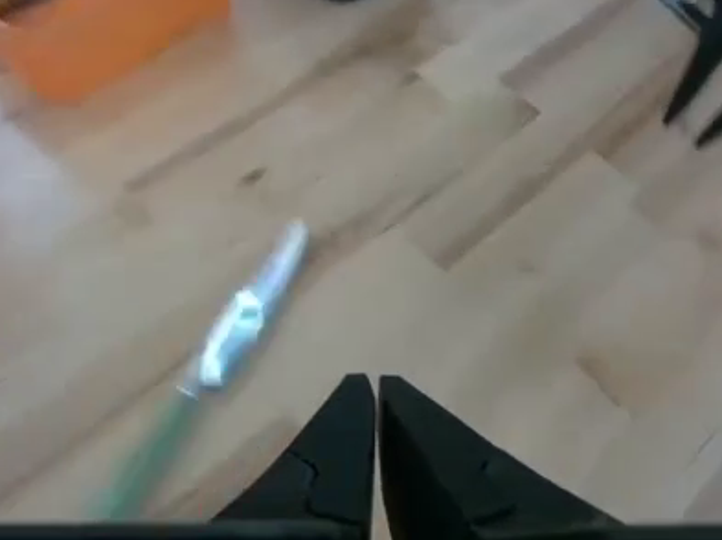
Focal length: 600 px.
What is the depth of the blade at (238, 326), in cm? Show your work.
Physical size ~ 11.4 cm
Opposite edges: (199, 386), (304, 228)
Size in pixels = sqrt((304 - 199)**2 + (386 - 228)**2) = 190 px
Depth = focal length * physical size / size in pixels = 600 * 11.4 / 190 = 36.0 cm
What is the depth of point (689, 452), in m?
0.32
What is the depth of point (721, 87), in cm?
46.3
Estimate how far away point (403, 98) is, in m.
0.42
